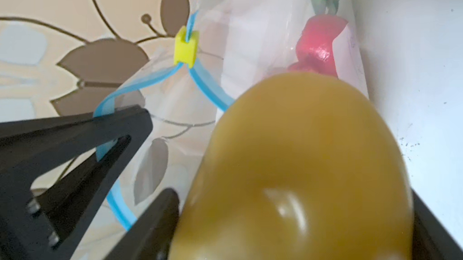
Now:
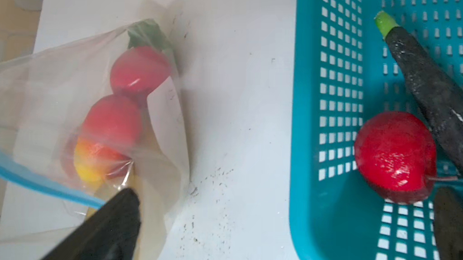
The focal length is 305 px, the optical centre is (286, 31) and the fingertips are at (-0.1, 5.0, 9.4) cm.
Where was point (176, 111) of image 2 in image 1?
[358, 61]
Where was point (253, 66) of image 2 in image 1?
[453, 25]
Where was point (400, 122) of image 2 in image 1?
out of view
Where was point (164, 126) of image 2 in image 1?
[348, 74]
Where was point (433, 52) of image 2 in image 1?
out of view
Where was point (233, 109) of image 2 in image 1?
[422, 73]
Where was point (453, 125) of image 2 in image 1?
out of view
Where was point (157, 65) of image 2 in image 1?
[337, 10]
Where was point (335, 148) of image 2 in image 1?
out of view
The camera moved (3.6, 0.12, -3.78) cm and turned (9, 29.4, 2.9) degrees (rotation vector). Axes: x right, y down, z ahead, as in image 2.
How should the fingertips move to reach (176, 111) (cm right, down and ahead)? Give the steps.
In image 1: (358, 61)
Lens distortion: small
With the camera's turn undone = (358, 61) rotated by (-9, -29.4, -2.9) degrees = (200, 113)
Disparity in x = 200 - 176 = 24 px
Pixels from centre = 200 - 286 = -86 px
Depth = (focal length · move right - pixels from centre · move ahead) / disparity = (305 · 3.6 - (-86) · (-3.78)) / 24 = (1098 - 325.08) / 24 = 772.92 / 24 = 32.2 cm
Right of the camera ≈ -11.7 cm
Down from the camera ≈ 7.9 cm
Offset = (right, down, depth) - fingertips = (-11.7, 7.9, 32.2) - (-0.1, 5.0, 9.4) = (-11.6, 2.9, 22.8) cm
Would closing now pinch that exact spot? no
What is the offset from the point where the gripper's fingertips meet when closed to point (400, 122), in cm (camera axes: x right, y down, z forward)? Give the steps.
In image 1: out of view, so can't triangulate
Depth ≈ 22.6 cm
Right of the camera ≈ 8.5 cm
Down from the camera ≈ 6.3 cm
Offset = (right, down, depth) - fingertips = (8.5, 6.3, 22.6) - (-0.1, 5.0, 9.4) = (8.6, 1.3, 13.2) cm
Would closing now pinch that exact spot? no
